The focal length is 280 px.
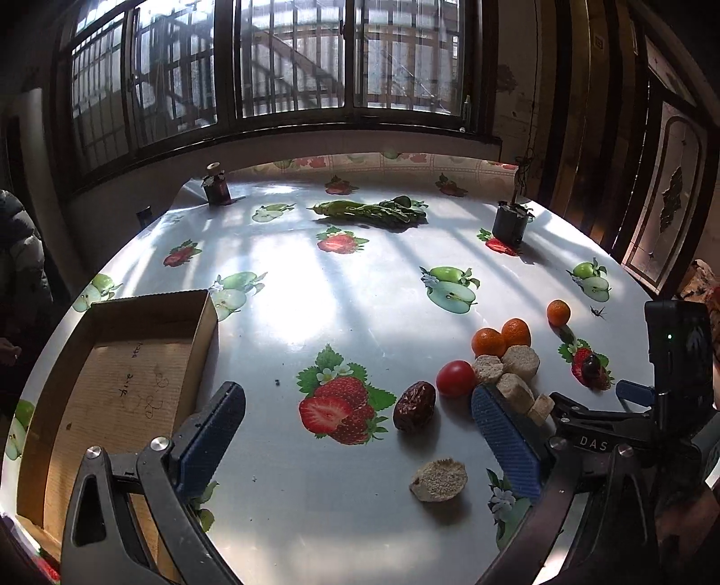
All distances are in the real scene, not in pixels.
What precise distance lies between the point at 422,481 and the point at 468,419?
0.07m

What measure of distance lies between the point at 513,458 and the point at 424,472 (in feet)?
0.30

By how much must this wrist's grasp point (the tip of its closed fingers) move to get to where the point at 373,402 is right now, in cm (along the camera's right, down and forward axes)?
(1.2, 4.4, 7.7)

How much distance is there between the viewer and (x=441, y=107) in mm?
1110

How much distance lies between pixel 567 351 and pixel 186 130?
174.1cm

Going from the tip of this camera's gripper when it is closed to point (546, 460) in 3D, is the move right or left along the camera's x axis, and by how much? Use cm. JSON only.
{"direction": "right", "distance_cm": 5.4}

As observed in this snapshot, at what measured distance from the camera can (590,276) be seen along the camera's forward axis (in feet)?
1.10

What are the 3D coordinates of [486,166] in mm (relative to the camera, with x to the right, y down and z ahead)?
(323, -347, 586)

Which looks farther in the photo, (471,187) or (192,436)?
(471,187)

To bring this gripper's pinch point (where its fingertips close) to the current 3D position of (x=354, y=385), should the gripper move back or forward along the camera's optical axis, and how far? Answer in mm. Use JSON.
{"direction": "forward", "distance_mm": 89}

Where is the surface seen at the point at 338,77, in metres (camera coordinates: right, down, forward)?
(-0.100, -1.098, 1.010)

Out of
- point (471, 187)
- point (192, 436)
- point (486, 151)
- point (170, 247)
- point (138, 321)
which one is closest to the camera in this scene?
point (192, 436)

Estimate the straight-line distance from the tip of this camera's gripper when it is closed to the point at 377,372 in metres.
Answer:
0.10

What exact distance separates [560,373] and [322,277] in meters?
0.29

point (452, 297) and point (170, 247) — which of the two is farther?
point (170, 247)

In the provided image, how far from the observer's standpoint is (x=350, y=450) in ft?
0.58

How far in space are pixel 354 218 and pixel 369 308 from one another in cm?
23.9

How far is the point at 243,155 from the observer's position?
3.559ft

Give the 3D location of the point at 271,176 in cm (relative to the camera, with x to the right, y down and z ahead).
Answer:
(-21.8, -31.7, 61.7)

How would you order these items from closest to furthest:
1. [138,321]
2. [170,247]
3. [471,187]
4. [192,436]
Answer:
[192,436], [138,321], [170,247], [471,187]

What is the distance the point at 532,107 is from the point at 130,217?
2.31 meters

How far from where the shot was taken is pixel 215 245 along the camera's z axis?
40.2 cm

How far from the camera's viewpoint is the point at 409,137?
1102 mm

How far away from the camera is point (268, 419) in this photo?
0.19 metres

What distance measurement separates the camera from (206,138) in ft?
3.56

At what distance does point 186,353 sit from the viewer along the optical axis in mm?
234

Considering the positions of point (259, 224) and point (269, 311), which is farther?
point (259, 224)
